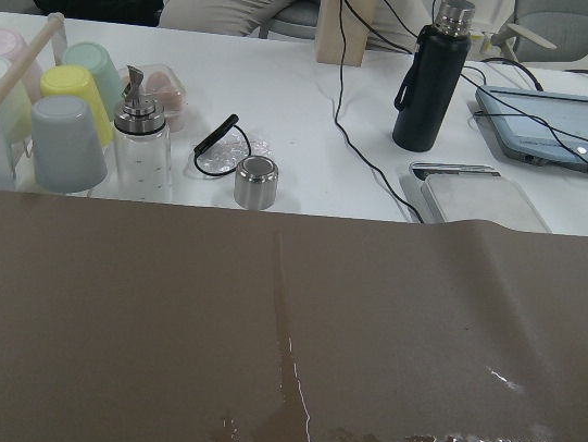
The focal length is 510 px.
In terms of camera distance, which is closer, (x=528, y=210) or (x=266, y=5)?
(x=528, y=210)

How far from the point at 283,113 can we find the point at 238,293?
1.654ft

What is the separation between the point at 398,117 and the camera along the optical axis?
0.83 metres

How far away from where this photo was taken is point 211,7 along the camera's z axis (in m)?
1.15

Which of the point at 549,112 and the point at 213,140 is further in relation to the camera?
the point at 549,112

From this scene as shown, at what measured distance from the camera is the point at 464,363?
1.359 feet

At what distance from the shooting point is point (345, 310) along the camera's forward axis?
0.44 meters

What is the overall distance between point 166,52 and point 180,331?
0.74 meters

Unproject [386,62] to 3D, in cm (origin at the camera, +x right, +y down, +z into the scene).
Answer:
(19.5, -33.5, 108.6)

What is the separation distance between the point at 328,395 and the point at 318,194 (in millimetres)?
386

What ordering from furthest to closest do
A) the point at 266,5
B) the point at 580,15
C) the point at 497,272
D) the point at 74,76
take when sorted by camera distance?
the point at 580,15 > the point at 266,5 > the point at 74,76 > the point at 497,272

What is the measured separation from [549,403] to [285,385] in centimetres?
20.7

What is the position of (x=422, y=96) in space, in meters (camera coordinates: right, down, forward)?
(0.195, -0.189, 0.780)

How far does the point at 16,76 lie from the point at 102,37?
537 millimetres

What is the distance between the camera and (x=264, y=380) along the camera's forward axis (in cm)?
37.7

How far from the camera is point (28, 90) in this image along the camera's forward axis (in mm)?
593

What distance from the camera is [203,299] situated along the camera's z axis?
0.42 m

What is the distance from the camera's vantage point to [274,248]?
481 millimetres

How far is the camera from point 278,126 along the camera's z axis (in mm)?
842

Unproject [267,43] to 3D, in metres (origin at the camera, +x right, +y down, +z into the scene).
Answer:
(-0.056, -0.378, 1.082)

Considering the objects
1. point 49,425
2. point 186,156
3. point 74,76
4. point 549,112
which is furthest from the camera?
point 549,112

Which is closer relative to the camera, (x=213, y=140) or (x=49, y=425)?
(x=49, y=425)

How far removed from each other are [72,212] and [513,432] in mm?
420
